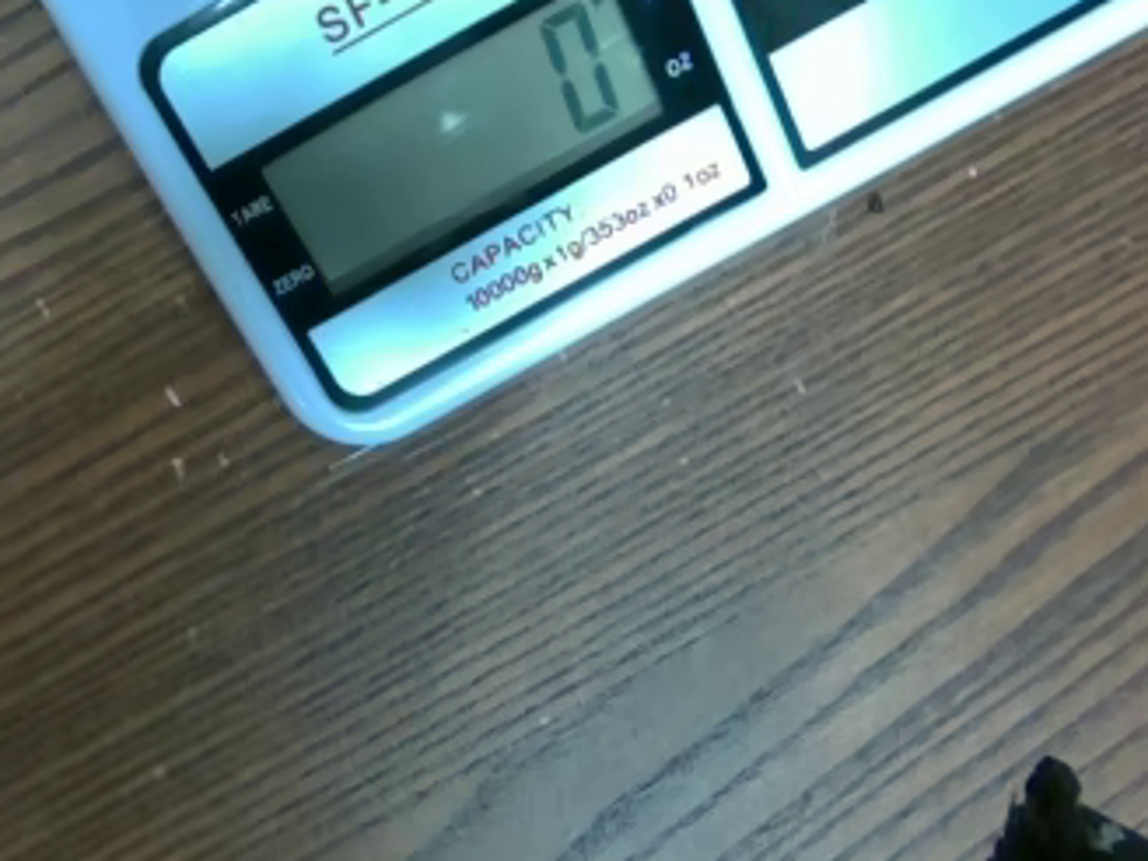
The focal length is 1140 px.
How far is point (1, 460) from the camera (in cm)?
17.2
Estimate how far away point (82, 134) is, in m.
0.163
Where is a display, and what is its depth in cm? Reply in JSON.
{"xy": [449, 148], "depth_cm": 15.1}
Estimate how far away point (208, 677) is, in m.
0.183
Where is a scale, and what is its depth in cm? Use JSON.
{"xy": [505, 54], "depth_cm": 14.8}
